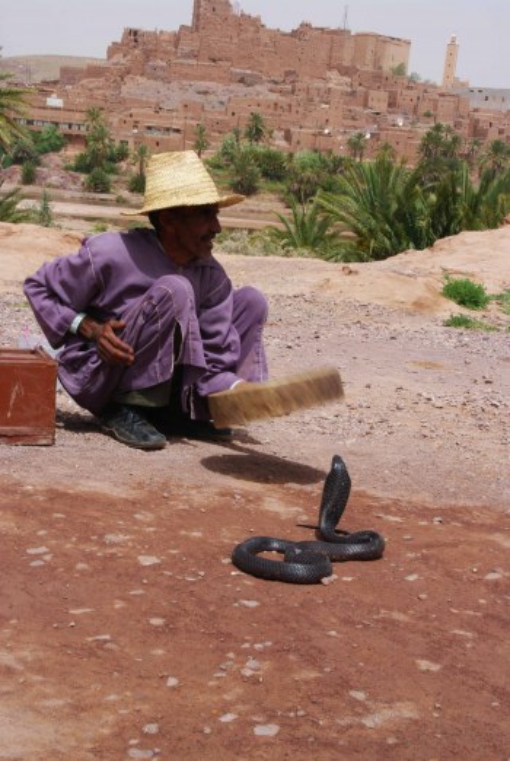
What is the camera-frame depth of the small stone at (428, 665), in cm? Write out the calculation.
Edge pixels: (415, 661), (441, 667)
Actual size parallel to the image plane ≈ 5.8 cm
Apparent size = √((441 - 415)² + (667 - 661)²) = 27 px
Focal length ≈ 1190 px
Depth = focal length × actual size / apparent size = 1190 × 5.8 / 27 = 255.6 cm
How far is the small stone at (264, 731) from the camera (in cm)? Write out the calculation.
Edge pixels: (253, 732), (279, 729)
Actual size parallel to the image plane ≈ 4.9 cm
Apparent size = √((279 - 253)² + (732 - 729)²) = 26 px
Depth = focal length × actual size / apparent size = 1190 × 4.9 / 26 = 224.3 cm
